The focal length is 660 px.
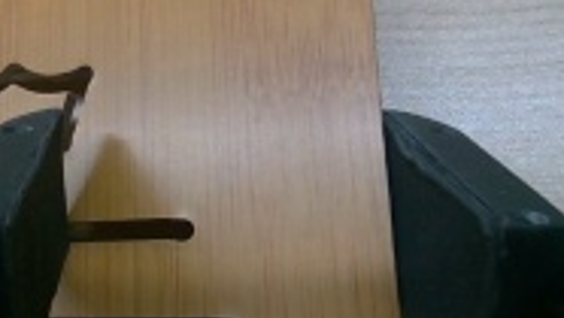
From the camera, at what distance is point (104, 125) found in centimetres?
9.3

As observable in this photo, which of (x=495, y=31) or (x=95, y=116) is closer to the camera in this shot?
(x=95, y=116)

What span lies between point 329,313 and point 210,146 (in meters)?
0.03

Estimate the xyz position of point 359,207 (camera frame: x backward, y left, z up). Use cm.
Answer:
(-8.6, -0.9, -0.6)

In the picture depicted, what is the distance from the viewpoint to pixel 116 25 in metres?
0.10

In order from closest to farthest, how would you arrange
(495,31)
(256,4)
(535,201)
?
(535,201) → (256,4) → (495,31)

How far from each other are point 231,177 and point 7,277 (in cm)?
3.3

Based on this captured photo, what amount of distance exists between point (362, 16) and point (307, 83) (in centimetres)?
1.2

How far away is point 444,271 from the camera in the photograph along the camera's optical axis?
0.08m

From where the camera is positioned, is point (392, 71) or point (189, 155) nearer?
point (189, 155)

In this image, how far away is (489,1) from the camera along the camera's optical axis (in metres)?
0.12

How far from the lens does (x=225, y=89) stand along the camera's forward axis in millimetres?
91

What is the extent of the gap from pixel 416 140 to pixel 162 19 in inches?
1.55

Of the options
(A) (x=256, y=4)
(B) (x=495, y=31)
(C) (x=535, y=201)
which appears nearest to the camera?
(C) (x=535, y=201)

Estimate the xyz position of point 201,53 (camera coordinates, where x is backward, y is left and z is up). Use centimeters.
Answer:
(-9.3, 1.2, 1.5)

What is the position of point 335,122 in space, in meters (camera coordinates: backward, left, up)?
(-0.088, -0.007, 0.005)

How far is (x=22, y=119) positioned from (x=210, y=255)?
3.2 centimetres

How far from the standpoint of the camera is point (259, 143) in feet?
0.29

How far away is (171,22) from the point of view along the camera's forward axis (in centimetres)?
9.4

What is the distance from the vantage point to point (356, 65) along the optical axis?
90mm

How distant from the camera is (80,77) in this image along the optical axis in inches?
3.81

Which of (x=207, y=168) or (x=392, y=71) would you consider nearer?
(x=207, y=168)
